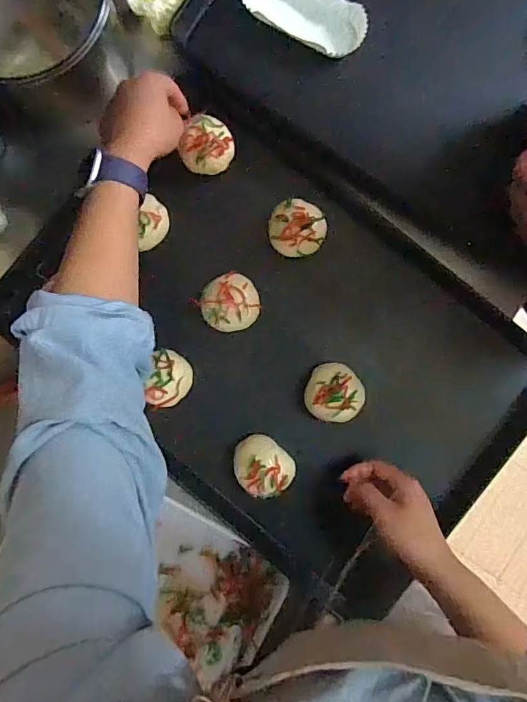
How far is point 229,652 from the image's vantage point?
58.5cm

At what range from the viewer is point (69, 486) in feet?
0.876

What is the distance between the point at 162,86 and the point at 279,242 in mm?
209

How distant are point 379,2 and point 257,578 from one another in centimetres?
72.0

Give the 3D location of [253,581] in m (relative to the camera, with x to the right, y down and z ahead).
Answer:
(-0.012, 0.276, 0.590)

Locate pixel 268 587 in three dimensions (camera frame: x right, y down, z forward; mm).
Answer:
(6, 281, 587)

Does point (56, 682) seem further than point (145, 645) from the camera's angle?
No

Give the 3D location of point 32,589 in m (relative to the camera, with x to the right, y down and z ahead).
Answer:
(-0.106, 0.108, 0.224)

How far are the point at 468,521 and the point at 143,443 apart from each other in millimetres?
1382

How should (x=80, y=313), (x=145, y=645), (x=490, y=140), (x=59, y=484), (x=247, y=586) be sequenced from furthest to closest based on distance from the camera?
(x=247, y=586) > (x=490, y=140) > (x=80, y=313) > (x=59, y=484) > (x=145, y=645)

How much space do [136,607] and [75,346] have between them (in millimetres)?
167

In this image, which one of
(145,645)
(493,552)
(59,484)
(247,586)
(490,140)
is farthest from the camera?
(493,552)

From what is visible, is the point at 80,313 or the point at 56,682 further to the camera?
the point at 80,313

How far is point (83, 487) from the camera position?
0.268 meters

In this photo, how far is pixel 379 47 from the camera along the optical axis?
1.724 feet

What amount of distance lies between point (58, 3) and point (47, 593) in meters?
0.609

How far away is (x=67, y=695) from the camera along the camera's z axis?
0.600 ft

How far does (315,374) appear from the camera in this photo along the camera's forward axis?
542 mm

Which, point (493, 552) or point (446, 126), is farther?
point (493, 552)

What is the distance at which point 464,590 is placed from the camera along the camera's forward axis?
443mm

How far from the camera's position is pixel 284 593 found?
22.42 inches

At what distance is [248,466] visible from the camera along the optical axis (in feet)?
1.775

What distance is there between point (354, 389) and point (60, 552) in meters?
0.369
